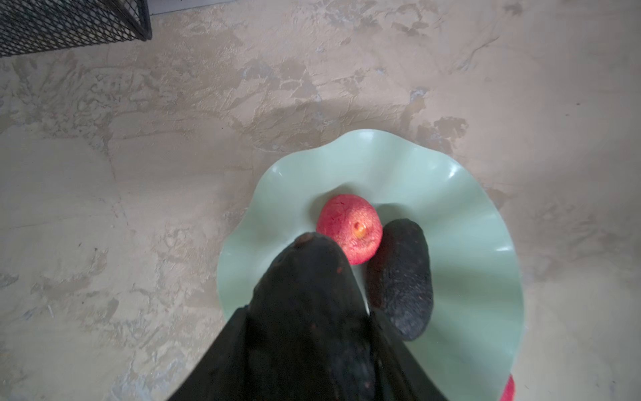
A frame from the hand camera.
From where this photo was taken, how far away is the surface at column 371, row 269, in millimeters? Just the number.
198
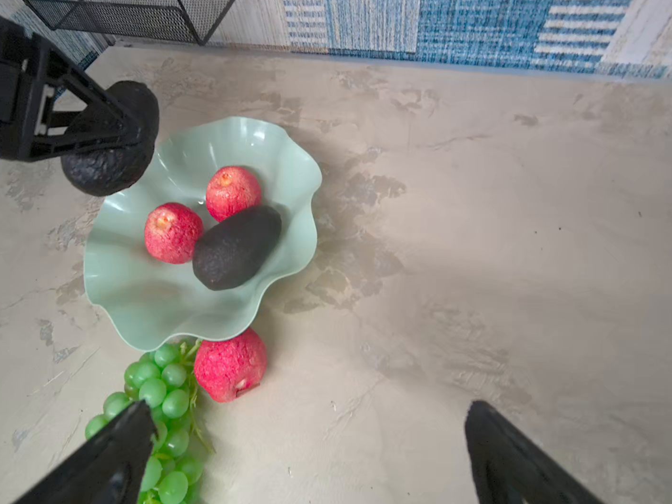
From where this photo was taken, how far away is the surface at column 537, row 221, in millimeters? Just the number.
308
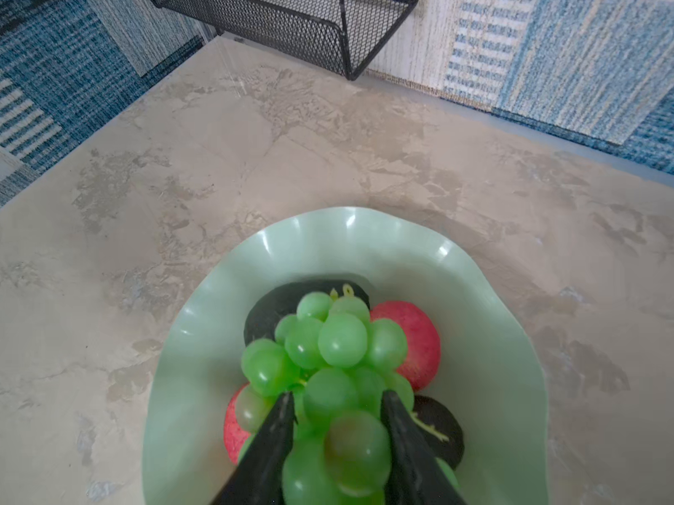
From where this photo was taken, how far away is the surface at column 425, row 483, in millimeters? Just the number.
60
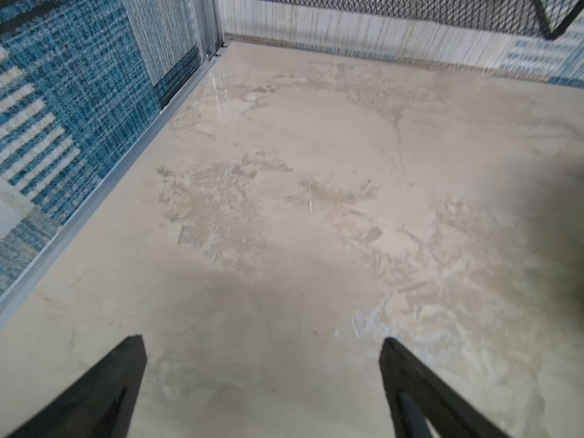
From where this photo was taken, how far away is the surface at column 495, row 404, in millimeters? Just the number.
162
